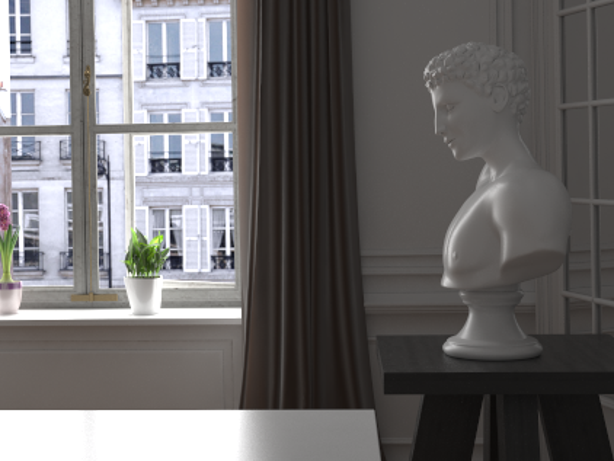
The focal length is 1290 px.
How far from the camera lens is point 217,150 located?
850cm

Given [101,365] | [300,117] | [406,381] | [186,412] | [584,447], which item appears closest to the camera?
[186,412]

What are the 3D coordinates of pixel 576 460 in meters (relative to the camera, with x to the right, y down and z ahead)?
(0.79, 0.67, 3.86)

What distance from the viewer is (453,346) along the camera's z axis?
12.4 feet

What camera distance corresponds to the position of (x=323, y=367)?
4.83 meters

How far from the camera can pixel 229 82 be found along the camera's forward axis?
847 centimetres

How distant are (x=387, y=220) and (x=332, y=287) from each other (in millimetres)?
339

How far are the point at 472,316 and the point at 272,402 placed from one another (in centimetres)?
123

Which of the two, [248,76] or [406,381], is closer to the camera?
[406,381]

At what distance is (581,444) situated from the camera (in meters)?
3.85

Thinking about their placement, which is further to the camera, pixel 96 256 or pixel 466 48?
pixel 96 256

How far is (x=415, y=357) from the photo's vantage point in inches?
150

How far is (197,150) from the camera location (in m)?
8.51

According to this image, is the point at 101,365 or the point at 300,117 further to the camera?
the point at 101,365

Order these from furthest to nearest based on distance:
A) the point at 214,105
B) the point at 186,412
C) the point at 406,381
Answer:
the point at 214,105
the point at 406,381
the point at 186,412

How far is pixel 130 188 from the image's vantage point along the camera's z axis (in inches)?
241

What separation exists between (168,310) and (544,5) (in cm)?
206

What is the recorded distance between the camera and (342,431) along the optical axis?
9.11 feet

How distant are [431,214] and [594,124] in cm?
80

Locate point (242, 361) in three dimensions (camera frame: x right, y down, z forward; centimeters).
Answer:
(-27, 54, 535)

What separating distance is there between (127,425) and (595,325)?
2095mm

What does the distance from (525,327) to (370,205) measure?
75 centimetres

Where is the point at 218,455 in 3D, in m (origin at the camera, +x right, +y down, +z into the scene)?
(-0.17, 0.44, 2.55)
